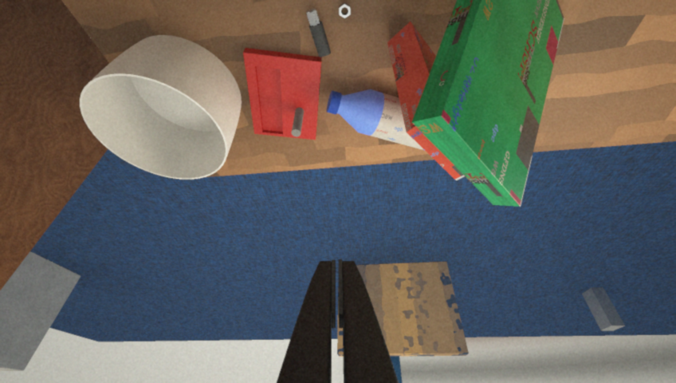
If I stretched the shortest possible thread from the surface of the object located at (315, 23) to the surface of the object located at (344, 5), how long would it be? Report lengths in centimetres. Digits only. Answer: 2.2
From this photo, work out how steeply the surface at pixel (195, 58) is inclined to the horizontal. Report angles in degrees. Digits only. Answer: 86
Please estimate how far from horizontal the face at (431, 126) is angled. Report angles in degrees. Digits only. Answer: 31
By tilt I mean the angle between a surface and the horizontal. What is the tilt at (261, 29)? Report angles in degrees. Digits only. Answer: 0
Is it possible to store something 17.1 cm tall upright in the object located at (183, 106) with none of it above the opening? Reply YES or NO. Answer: NO
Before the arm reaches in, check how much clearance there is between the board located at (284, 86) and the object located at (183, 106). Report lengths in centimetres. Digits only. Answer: 1.4
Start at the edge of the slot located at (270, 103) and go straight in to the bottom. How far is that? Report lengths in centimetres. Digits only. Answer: 0.6
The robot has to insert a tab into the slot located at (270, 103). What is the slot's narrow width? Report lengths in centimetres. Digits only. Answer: 3.3
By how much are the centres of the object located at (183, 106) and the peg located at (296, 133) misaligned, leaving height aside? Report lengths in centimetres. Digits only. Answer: 16.6
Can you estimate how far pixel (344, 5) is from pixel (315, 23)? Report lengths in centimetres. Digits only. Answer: 3.9
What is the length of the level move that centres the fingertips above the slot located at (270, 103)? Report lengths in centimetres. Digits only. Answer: 17.6
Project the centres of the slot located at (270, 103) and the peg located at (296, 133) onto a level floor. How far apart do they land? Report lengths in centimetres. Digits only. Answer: 4.4
